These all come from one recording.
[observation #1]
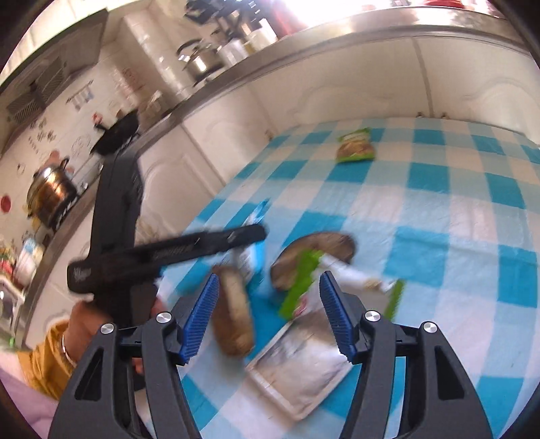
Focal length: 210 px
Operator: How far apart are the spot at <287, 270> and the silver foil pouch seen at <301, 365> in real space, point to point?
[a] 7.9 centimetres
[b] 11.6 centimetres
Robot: a
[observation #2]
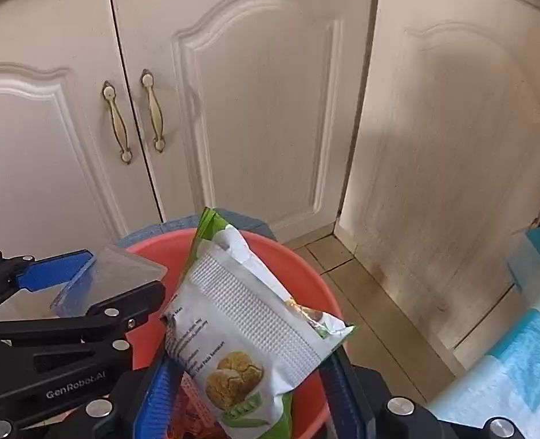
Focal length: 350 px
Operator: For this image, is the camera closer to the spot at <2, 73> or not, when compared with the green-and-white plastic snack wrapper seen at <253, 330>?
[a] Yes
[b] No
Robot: b
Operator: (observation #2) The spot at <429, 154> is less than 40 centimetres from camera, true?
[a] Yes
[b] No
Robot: b
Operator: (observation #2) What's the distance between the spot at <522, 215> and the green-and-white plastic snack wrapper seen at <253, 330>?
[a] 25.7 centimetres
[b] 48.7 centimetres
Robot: b
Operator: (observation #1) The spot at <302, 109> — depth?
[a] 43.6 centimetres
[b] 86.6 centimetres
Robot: a
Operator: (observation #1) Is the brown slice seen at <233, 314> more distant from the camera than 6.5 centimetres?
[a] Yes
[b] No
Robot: a
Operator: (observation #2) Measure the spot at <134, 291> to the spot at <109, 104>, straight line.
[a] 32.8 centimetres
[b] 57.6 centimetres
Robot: a
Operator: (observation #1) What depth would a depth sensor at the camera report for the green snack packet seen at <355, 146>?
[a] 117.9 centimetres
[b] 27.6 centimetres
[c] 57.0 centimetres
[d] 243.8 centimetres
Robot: b
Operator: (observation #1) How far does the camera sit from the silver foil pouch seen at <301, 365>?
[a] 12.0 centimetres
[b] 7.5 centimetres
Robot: a
